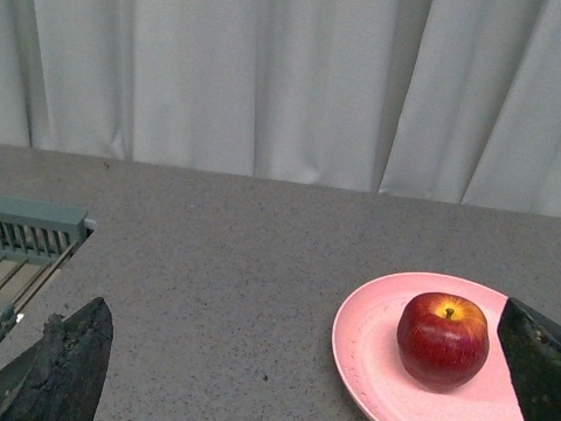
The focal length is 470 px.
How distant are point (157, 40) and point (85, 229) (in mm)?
289

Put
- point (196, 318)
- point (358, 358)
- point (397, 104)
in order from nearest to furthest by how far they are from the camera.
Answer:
1. point (358, 358)
2. point (196, 318)
3. point (397, 104)

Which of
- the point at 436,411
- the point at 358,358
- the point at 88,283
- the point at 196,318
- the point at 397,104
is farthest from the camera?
the point at 397,104

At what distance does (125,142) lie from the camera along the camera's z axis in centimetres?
78.9

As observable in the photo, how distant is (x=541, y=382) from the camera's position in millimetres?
86

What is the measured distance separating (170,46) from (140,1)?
2.69 inches

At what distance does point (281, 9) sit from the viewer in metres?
0.632

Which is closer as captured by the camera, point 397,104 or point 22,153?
point 397,104

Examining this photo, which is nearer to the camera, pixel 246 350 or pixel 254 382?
pixel 254 382

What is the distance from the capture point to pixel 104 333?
0.093 m

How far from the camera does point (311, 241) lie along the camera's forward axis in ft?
2.033

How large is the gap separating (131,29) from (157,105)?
0.115 meters

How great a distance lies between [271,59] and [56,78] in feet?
1.135

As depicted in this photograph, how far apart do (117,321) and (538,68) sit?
0.582 metres

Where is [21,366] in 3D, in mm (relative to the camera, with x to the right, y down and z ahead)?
(-42, 25, 72)

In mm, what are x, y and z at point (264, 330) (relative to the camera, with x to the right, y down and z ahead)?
(-17, 123, 476)

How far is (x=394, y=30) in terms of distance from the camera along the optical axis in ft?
2.032

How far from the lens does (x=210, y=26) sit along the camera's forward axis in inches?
25.51

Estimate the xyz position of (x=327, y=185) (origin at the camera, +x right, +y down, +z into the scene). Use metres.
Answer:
(0.075, -0.040, 0.755)

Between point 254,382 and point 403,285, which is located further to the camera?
point 403,285

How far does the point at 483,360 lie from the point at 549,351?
13.79 inches

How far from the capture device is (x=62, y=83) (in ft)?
2.396

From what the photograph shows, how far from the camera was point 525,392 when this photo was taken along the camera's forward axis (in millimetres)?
91
